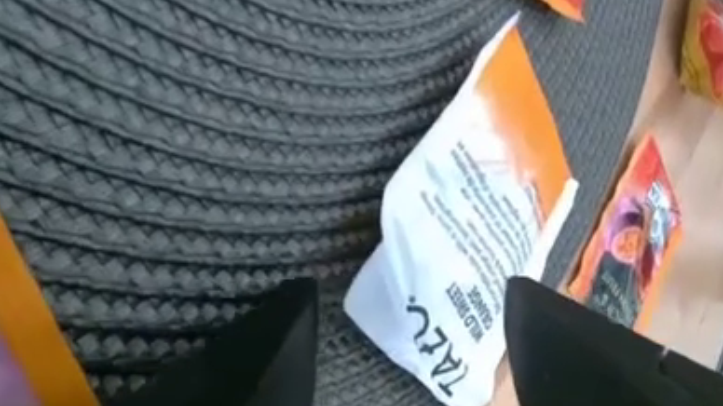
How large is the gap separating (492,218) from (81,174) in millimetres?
85

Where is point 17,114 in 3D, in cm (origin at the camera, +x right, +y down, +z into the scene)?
(-4.1, -1.1, 7.2)

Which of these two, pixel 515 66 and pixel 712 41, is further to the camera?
pixel 712 41

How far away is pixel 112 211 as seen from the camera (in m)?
0.08

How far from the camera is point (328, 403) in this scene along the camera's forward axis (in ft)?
0.38

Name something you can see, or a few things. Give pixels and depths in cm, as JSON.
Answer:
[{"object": "white-and-orange sachet", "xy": [476, 243], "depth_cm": 13.0}]

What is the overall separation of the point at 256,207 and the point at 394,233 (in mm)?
28

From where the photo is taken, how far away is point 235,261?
97 millimetres

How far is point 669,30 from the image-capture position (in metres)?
0.24

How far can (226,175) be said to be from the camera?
0.310 feet

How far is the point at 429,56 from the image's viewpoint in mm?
128

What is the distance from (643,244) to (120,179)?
204 mm

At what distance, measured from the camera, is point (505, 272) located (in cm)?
13.9

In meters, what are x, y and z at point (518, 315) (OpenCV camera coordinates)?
(0.025, 0.018, 0.096)

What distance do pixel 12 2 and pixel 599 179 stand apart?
179mm

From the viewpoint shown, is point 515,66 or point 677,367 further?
point 515,66

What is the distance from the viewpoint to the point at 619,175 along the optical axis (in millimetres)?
217

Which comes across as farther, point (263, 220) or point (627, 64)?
point (627, 64)
